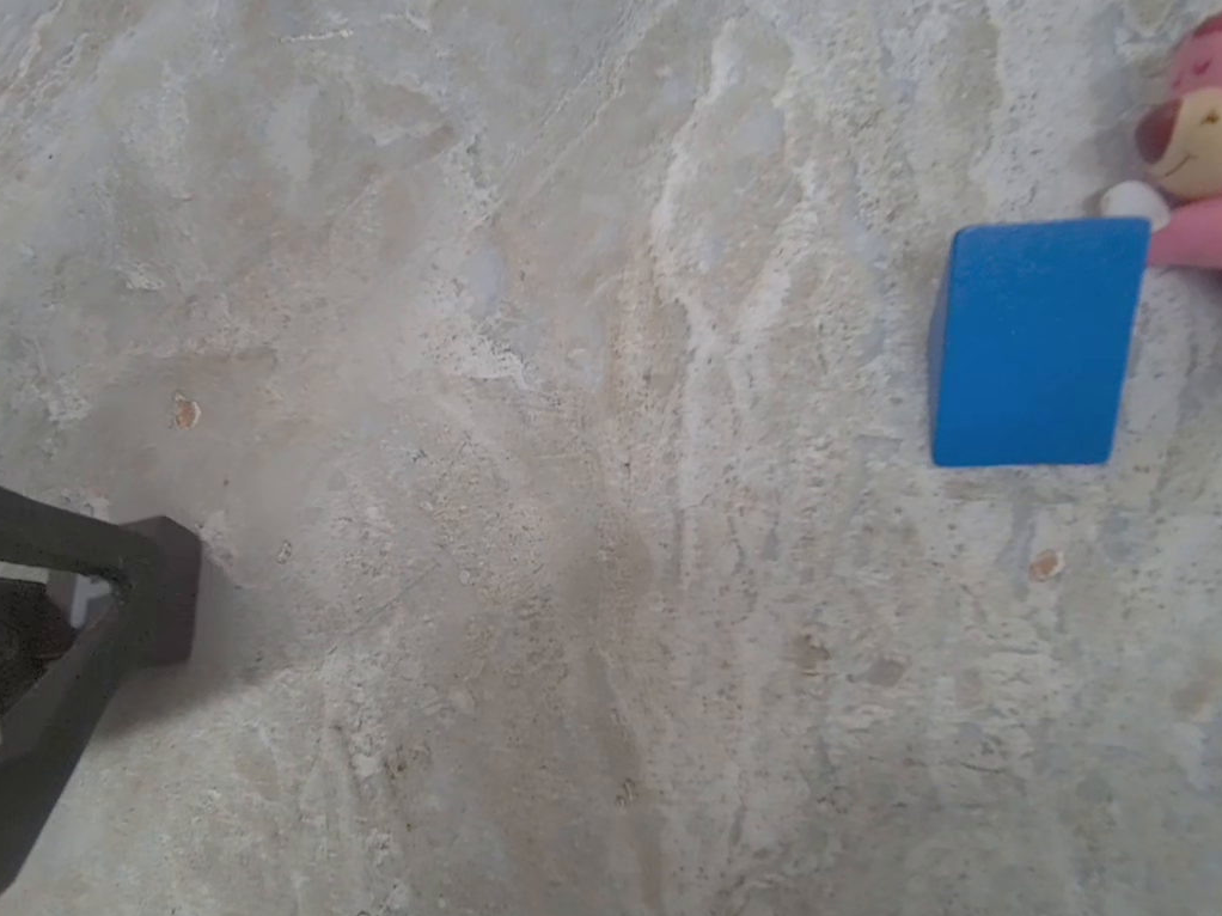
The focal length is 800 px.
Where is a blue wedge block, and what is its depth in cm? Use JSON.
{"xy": [1034, 341], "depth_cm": 14.5}
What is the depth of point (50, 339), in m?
0.245
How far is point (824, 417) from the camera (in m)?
0.168
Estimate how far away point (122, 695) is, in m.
0.193
